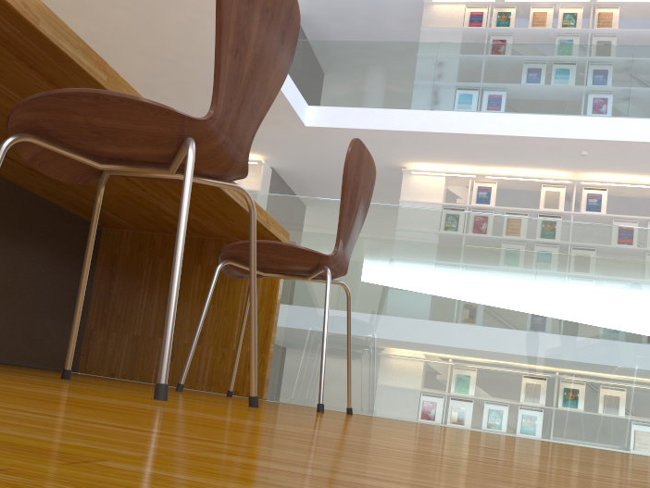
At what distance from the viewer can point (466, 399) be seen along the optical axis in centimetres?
287

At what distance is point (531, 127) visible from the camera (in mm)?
7983

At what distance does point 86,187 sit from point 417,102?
6.28 m

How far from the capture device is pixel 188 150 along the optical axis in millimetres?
1107

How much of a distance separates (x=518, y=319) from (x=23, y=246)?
66.6 inches

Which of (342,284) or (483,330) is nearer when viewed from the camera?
(342,284)

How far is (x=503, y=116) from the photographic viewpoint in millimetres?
8055

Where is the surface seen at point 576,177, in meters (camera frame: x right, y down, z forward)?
(2.67, -0.70, 9.03)

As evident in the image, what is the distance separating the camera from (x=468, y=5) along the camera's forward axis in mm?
9704

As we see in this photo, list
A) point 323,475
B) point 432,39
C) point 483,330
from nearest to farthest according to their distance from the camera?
point 323,475 → point 483,330 → point 432,39

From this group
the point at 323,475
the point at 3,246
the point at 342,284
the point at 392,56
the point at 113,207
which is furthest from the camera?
the point at 392,56

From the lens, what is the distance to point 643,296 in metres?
2.87

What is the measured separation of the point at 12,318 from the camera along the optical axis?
8.37 ft

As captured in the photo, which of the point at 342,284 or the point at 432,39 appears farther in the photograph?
the point at 432,39

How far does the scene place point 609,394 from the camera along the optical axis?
2817 mm

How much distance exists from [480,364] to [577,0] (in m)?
7.48

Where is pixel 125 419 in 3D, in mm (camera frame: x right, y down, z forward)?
(-118, 104, 476)

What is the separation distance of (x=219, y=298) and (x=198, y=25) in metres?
4.35

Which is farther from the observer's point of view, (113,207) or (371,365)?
(371,365)

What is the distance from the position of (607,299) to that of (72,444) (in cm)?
281

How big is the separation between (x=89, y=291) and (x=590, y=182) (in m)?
6.95

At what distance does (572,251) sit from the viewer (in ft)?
9.61

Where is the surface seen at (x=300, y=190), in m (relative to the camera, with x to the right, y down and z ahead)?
(-0.33, -0.71, 11.03)
